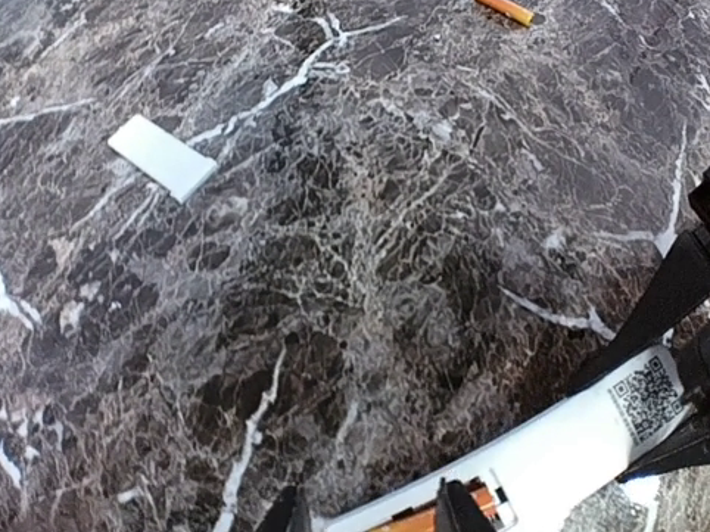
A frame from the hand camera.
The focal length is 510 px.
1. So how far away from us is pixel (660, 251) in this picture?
226 millimeters.
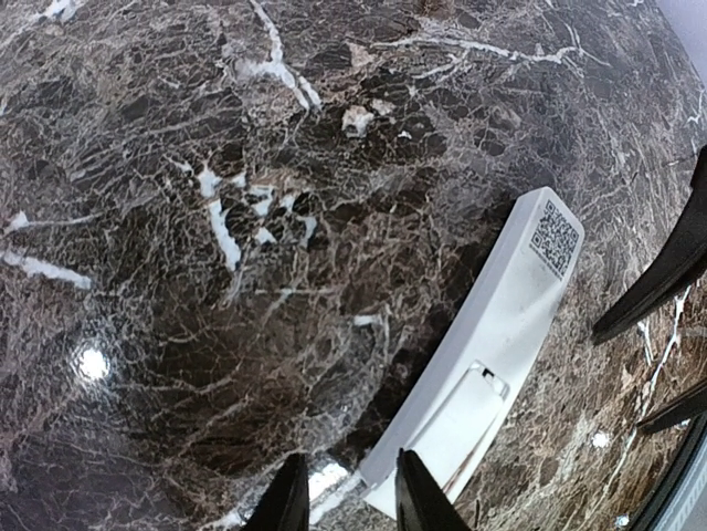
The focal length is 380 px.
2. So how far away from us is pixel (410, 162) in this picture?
157 millimeters.
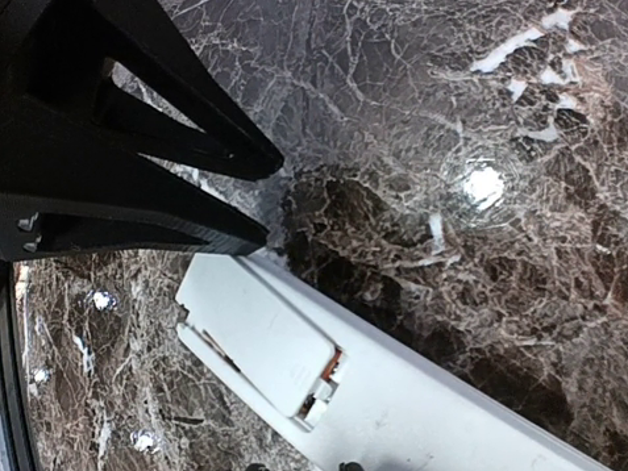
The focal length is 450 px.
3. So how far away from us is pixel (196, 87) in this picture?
108 millimeters.
